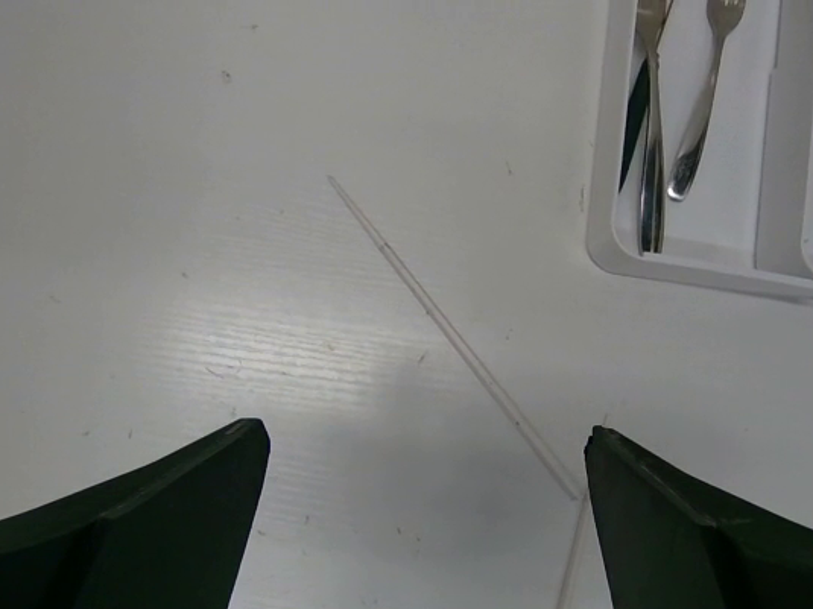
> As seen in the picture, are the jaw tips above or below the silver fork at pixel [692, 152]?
below
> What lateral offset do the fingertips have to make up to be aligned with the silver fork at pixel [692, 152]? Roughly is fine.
right 6in
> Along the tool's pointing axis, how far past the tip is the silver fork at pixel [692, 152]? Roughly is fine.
10in
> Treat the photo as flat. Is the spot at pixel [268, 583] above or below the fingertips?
below
